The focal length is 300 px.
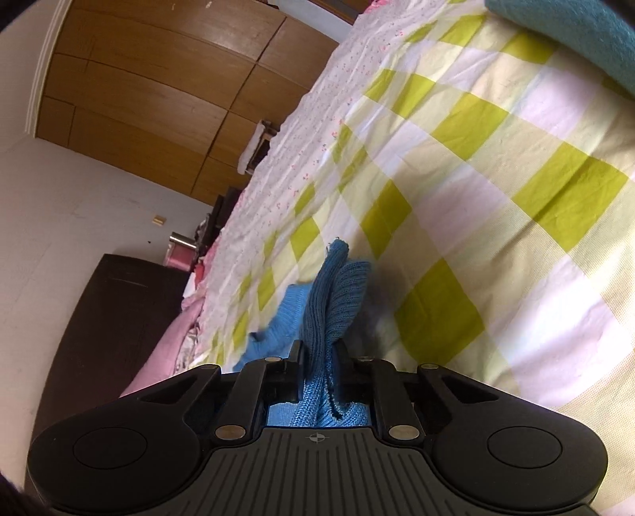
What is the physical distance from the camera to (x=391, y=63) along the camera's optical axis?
337 mm

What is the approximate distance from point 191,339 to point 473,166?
106.1 cm

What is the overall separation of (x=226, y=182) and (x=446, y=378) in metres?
2.457

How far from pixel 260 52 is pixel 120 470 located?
86.91 inches

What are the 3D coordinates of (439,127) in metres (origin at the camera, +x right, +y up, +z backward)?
(0.103, 0.125, -0.216)

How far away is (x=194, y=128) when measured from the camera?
1900 mm

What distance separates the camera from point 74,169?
1684 millimetres

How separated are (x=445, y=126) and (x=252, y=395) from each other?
9.51 inches

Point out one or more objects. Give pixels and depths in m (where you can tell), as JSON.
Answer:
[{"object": "teal cloth", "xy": [563, 35]}, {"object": "blue sweater", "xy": [337, 293]}, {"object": "yellow-green checked sheet", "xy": [476, 190], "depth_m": 0.167}]

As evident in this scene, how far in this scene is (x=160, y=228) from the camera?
1926 millimetres

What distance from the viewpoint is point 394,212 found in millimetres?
232

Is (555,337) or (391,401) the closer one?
(391,401)

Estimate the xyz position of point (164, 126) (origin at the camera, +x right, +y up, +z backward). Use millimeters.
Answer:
(-1181, 1128, -1843)

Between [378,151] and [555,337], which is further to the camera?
[378,151]

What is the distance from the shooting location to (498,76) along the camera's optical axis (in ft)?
0.549

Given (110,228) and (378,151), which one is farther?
(110,228)

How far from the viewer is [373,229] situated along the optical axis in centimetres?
25.7

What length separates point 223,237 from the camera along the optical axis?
1.268 m
